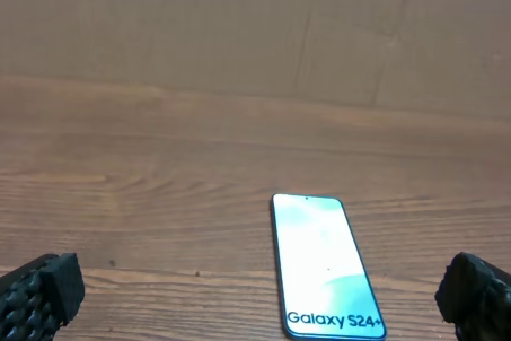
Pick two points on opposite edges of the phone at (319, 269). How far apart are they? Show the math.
Physical size ≈ 7.5 cm
Endpoints: (278, 273), (363, 265)
Size in pixels = √((363 − 278)² + (273 − 265)²) = 85 px
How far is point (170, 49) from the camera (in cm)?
58.4
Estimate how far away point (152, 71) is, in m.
0.599
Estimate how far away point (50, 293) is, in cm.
8.5
